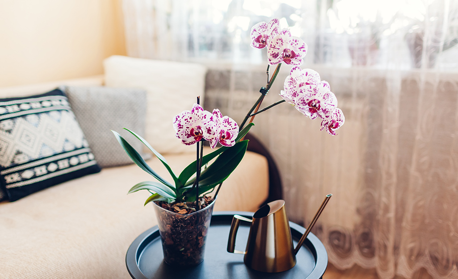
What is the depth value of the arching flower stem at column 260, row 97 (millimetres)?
Estimated at 1065 mm.
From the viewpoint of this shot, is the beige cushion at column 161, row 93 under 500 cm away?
yes
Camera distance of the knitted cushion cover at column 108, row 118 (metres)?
1.815 m from the camera.
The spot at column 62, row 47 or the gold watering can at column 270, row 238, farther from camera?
It would be the spot at column 62, row 47.
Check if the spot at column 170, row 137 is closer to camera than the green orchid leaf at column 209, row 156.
no
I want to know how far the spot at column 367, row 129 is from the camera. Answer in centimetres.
Roughly 179.3 cm from the viewpoint.
